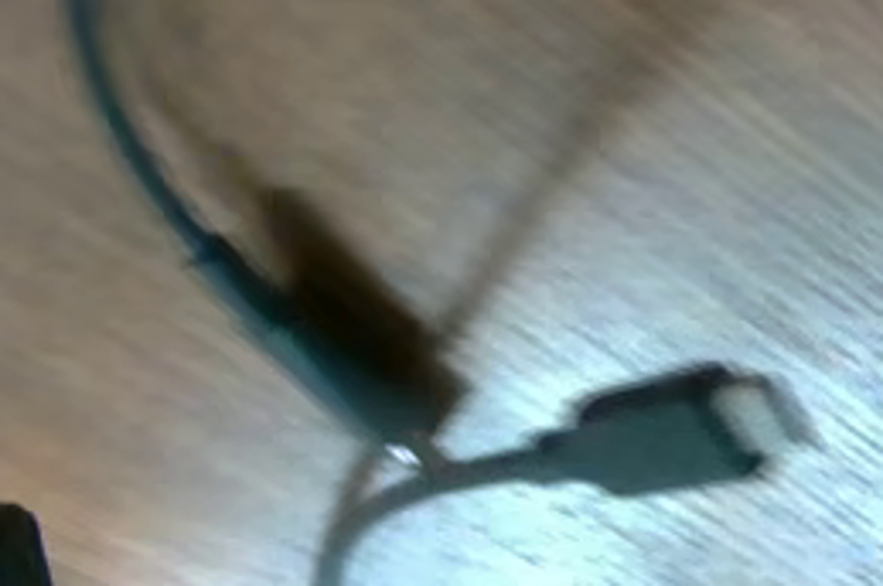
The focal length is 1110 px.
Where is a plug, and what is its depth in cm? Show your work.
Position in the image: (680, 430)
Opposite edges: (545, 457), (792, 408)
Apparent size = sqrt((792 - 545)**2 + (457 - 408)**2) = 252 px
Physical size ~ 3.8 cm
Distance = focal length * physical size / apparent size = 1110 * 3.8 / 252 = 16.7 cm
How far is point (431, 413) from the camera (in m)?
0.167
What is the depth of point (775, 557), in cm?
17.8
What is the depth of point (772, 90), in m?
0.141
